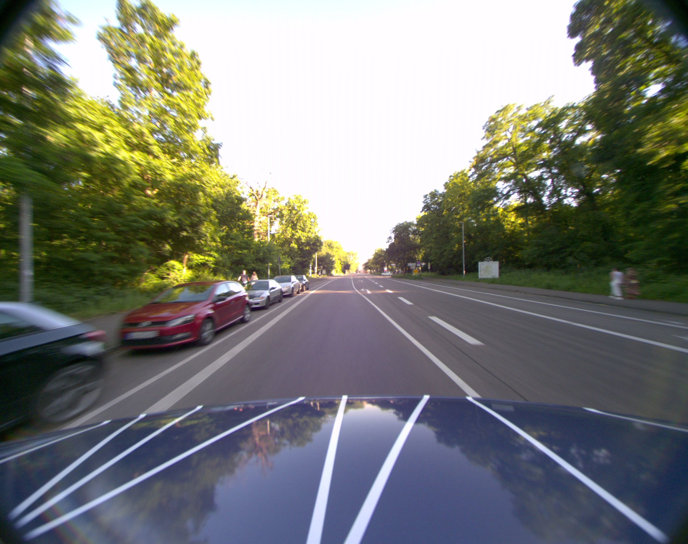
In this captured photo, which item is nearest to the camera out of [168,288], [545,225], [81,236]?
[81,236]

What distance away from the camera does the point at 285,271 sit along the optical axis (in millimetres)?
37546

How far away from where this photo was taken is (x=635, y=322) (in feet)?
25.5

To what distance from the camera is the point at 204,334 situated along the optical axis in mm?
5431

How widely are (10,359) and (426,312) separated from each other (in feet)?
31.2

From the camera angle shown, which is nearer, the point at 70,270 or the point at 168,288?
the point at 70,270

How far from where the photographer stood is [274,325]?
797cm

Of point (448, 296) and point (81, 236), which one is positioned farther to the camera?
point (448, 296)

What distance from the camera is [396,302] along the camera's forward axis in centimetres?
1210

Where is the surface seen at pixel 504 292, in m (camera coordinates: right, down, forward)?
(12.10, 1.37, 18.41)

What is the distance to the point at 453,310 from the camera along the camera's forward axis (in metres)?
9.90

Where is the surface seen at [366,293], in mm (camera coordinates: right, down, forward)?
(1596, 1378, 17927)

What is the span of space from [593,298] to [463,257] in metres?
26.1

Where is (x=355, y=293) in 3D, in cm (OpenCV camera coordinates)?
(75, 141, 1821)

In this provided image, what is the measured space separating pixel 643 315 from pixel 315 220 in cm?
5020

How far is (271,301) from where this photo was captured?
11392 mm

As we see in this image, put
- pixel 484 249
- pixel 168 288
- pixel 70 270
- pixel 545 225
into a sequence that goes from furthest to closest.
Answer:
pixel 484 249
pixel 545 225
pixel 168 288
pixel 70 270

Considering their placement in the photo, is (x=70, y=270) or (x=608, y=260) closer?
(x=70, y=270)

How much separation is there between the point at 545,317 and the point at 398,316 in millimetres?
5050

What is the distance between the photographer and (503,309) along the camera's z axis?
10028 millimetres

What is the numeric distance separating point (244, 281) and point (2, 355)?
17734 millimetres

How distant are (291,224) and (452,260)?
34283 millimetres

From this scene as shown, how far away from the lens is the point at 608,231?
22719mm
